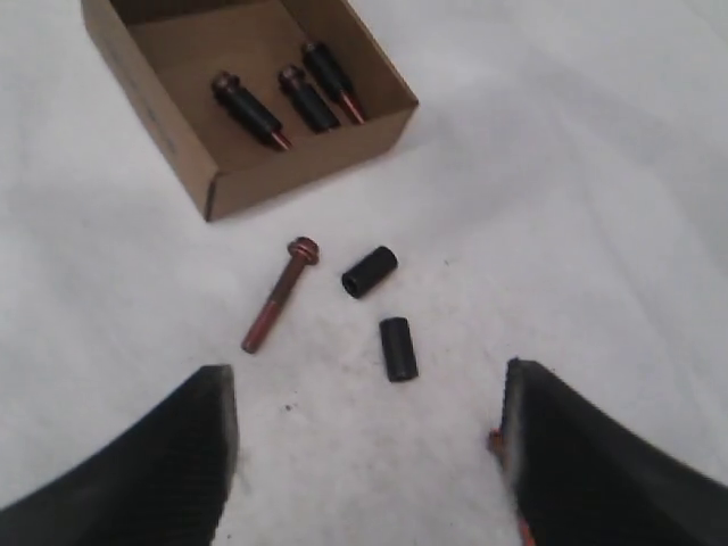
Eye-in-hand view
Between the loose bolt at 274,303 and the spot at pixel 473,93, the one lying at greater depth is the spot at pixel 473,93.
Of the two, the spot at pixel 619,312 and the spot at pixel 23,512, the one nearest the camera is the spot at pixel 23,512.
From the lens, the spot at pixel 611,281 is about 405mm away.
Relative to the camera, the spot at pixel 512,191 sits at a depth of 413mm.
